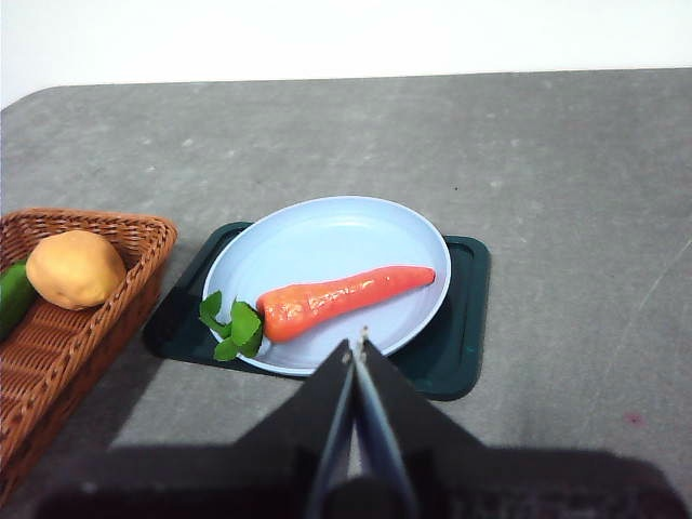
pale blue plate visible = Y
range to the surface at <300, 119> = 26.7 inches
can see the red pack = N
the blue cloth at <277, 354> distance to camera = Not visible
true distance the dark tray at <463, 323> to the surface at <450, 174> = 8.5 inches
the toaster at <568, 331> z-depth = Toaster not visible
